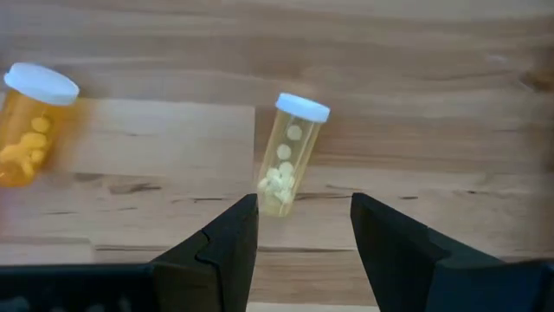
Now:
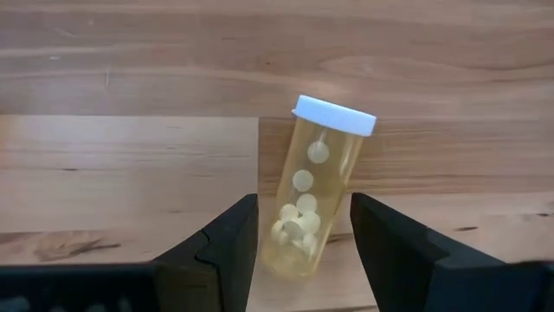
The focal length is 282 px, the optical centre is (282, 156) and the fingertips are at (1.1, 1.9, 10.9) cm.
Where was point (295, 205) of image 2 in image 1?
[278, 169]
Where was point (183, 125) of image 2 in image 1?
[205, 110]
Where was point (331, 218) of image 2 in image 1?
[300, 178]
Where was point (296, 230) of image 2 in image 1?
[277, 186]
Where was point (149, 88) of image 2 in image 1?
[184, 85]
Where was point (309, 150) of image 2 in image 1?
[288, 131]
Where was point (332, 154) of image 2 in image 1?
[303, 135]
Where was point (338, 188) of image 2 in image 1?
[307, 158]
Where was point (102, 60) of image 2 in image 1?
[157, 65]
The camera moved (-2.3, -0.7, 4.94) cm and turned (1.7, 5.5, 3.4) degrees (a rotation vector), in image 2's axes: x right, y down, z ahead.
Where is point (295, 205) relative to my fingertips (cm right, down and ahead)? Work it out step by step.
In image 1: (278, 169)
Lens distortion: small
With the camera's turn undone = (278, 169) rotated by (-1.7, -5.5, -3.4) degrees = (252, 179)
Parallax in x = 252 - 295 = -43 px
Pixels from centre = 252 - 282 = -30 px
Depth = (focal length * move right - pixels from centre * move ahead) / parallax = (282 * (-2.3) - (-30) * 4.94) / (-43) = (-648.6 - (-148.2)) / (-43) = -500.4 / (-43) = 11.6 cm
Right of the camera = (x - centre x) * depth / focal length = (295 - 282) * 11.6 / 282 = 0.5 cm
Down from the camera = (y - centre y) * depth / focal length = (205 - 156) * 11.6 / 282 = 2.0 cm
Offset = (right, down, depth) - fingertips = (0.5, 2.0, 11.6) - (1.1, 1.9, 10.9) = (-0.6, 0.1, 0.7) cm
Between the fingers? maybe
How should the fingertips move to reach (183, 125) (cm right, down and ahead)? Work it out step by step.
In image 1: (205, 110)
Lens distortion: small
With the camera's turn undone = (205, 110) rotated by (-1.7, -5.5, -3.4) degrees = (173, 123)
Parallax in x = 173 - 183 = -10 px
Pixels from centre = 173 - 282 = -109 px
Depth = (focal length * move right - pixels from centre * move ahead) / parallax = (282 * (-2.3) - (-109) * 4.94) / (-10) = (-648.6 - (-538.46)) / (-10) = -110.14 / (-10) = 11.0 cm
Right of the camera = (x - centre x) * depth / focal length = (183 - 282) * 11.0 / 282 = -3.9 cm
Down from the camera = (y - centre y) * depth / focal length = (125 - 156) * 11.0 / 282 = -1.2 cm
Offset = (right, down, depth) - fingertips = (-3.9, -1.2, 11.0) - (1.1, 1.9, 10.9) = (-5.0, -3.1, 0.1) cm
Between the fingers? no
